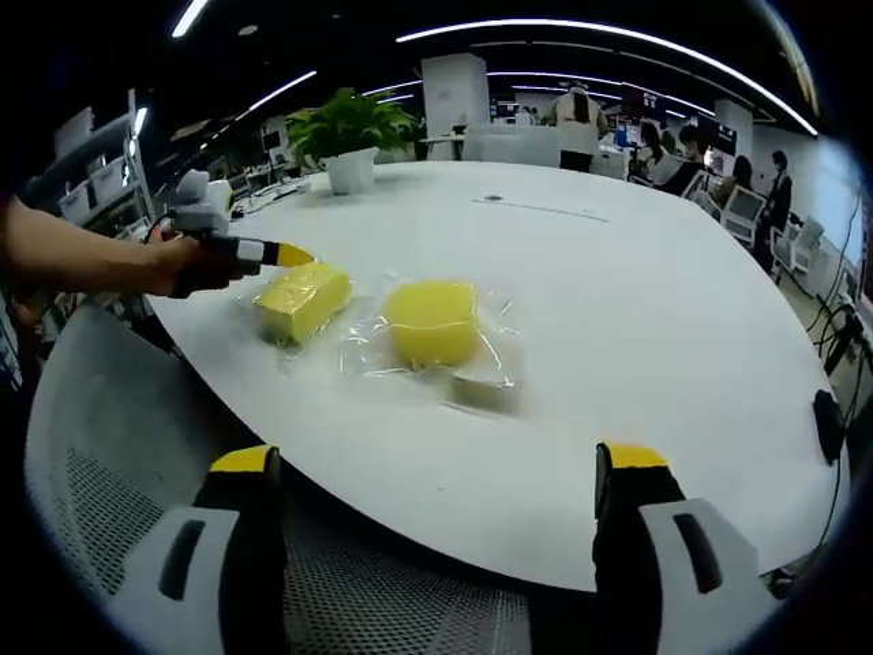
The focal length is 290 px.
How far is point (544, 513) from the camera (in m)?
0.130
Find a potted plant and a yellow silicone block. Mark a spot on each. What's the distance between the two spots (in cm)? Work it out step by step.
Potted plant: pixel (344, 133), depth ≈ 61.0 cm
Yellow silicone block: pixel (428, 314), depth ≈ 21.7 cm
Gap in the image plane ≈ 55.5 cm
Depth gap = 61.0 - 21.7 = 39.3 cm
Total distance = √(gap in the image plane² + depth gap²) = √(55.5² + 39.3²) = 68.0 cm
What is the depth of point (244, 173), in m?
4.305
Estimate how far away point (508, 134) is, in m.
1.014
